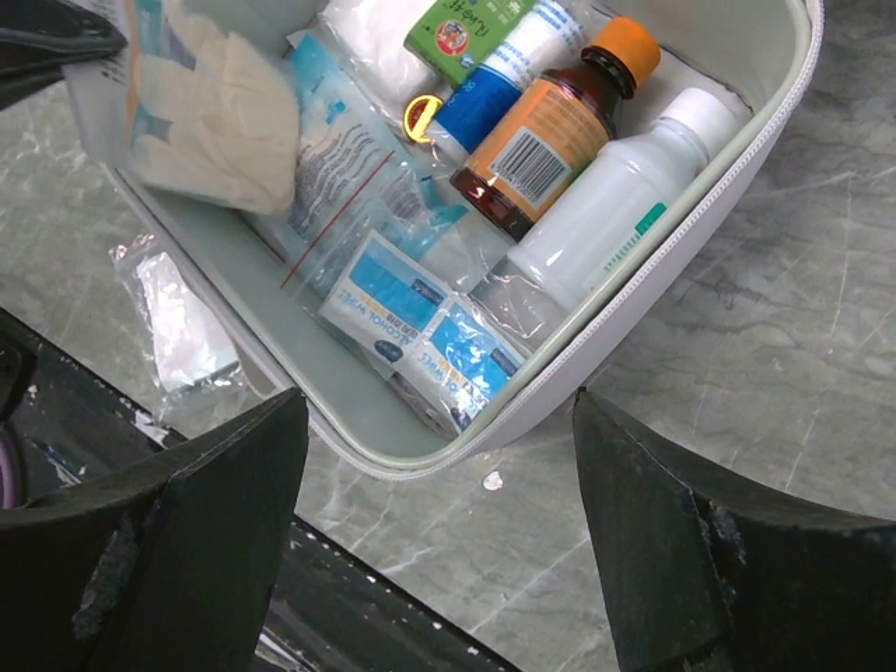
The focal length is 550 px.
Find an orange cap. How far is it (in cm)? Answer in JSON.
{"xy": [623, 38], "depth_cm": 22.6}
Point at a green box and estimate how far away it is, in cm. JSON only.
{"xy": [458, 34], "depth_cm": 25.6}
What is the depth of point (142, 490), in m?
0.08
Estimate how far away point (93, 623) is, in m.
0.07
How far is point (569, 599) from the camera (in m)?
0.25
